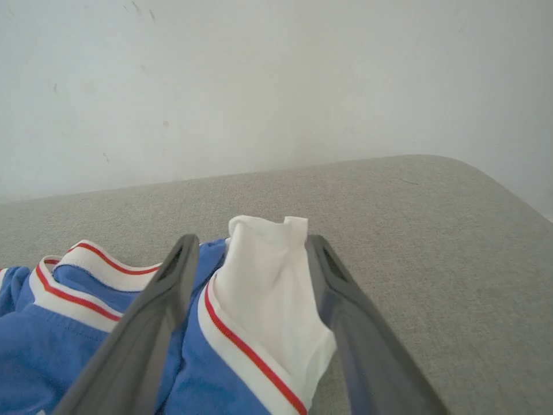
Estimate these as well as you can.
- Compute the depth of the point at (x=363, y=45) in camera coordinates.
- About 42.6cm
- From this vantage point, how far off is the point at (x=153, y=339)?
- About 6.9cm
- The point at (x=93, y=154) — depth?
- About 47.5cm
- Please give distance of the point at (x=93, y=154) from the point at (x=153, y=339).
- About 51.7cm
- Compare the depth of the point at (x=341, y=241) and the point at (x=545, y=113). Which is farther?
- The point at (x=545, y=113)
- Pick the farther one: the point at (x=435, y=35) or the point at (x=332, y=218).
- The point at (x=435, y=35)
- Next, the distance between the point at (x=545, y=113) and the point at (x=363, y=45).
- About 37.7cm
